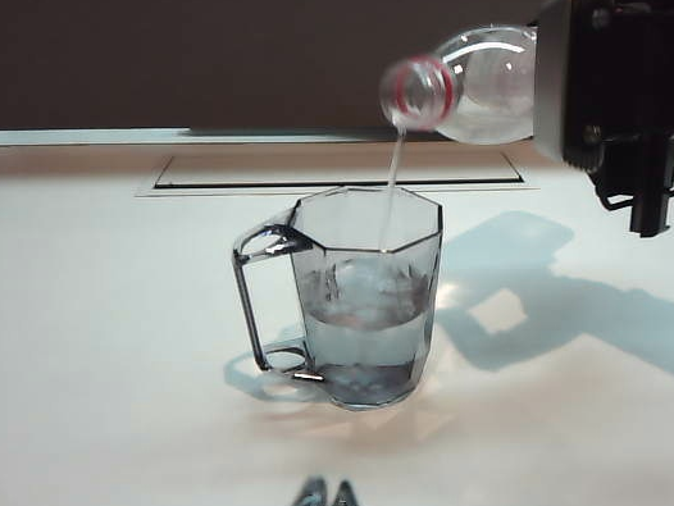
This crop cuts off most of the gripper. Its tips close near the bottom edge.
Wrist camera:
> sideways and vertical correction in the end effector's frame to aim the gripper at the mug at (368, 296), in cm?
0.2 cm left, 6.7 cm down.
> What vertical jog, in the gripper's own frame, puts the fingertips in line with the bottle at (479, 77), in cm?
2.6 cm up.
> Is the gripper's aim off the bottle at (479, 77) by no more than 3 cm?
Nope.
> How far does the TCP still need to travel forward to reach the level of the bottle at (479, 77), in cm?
21.9 cm.
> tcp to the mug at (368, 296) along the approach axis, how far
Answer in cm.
17.3 cm.
